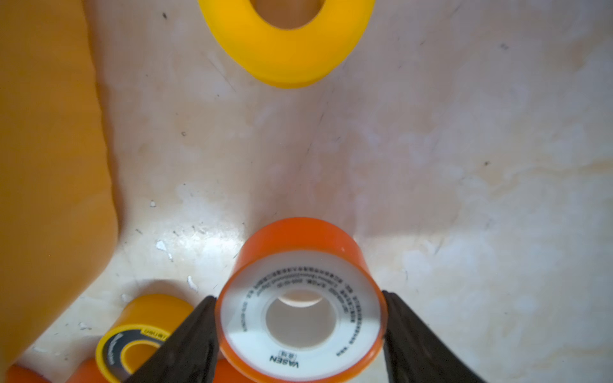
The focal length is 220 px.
Break down the path from the hand to the yellow spool at (288, 57) into its three gripper-frame parts.
Left by 0.005 metres, up by 0.092 metres, forward by 0.022 metres.
